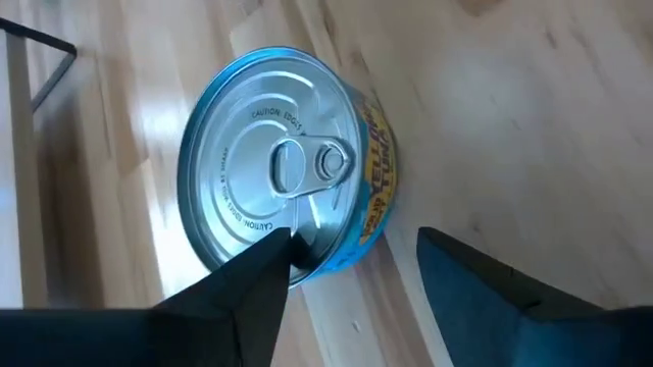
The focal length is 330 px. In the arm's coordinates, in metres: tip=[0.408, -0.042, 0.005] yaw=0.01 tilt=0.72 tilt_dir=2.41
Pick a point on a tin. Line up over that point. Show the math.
Tin: at (289, 159)
Spot straight below the gripper: (359, 244)
Offset right in the picture ≈ -0.019 m
Offset up in the picture ≈ 0.029 m
Picture right, in the arm's axes = (cos(yaw), sin(yaw)) = (cos(0.01), sin(0.01)) = (1.000, 0.010)
Picture up, in the arm's axes = (-sin(yaw), cos(yaw)) = (-0.010, 1.000)
Move = offset right × picture right + offset up × picture up = -0.019 × (1.000, 0.010) + 0.029 × (-0.010, 1.000) = (-0.019, 0.029) m
Target = tip + move = (0.408, -0.042) + (-0.019, 0.029) = (0.389, -0.013) m
Distance to move = √((-0.019)² + 0.029²) = 0.035 m
Already lined up (within 0.02 m)? 0.035 ≥ 0.02, so no
